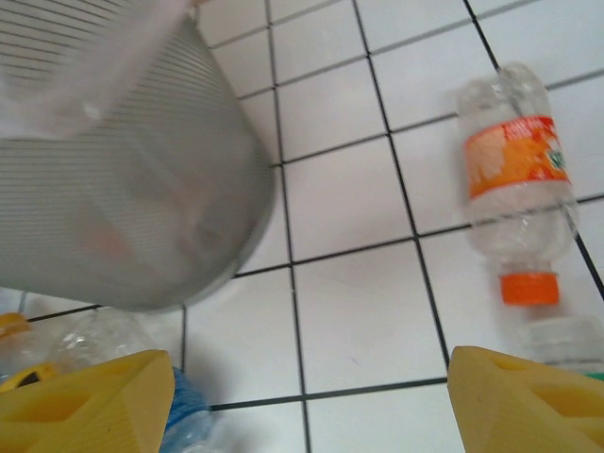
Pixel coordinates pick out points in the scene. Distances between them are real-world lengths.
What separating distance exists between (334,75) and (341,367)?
0.897 feet

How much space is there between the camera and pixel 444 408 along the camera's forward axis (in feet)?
0.756

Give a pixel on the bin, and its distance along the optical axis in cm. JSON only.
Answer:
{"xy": [123, 189], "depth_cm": 18.7}

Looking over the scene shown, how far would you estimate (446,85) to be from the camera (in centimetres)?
32.4

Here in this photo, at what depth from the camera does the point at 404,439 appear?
0.231 metres

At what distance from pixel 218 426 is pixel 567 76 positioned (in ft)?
1.242

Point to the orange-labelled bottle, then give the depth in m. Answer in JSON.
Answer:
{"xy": [514, 189], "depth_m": 0.226}

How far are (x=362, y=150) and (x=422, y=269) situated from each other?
11.8 centimetres

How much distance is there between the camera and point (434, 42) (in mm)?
347

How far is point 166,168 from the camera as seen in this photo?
202mm

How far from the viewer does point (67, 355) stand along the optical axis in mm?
323

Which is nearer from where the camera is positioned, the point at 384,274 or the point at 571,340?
the point at 571,340

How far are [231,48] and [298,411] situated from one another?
0.397m

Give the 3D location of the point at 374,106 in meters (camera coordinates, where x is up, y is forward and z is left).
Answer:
(0.114, 0.340, -0.066)

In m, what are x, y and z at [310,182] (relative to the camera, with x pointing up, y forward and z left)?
(0.042, 0.329, -0.007)

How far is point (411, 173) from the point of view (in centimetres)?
30.1

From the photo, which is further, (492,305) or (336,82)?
(336,82)

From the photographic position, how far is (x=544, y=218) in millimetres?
230
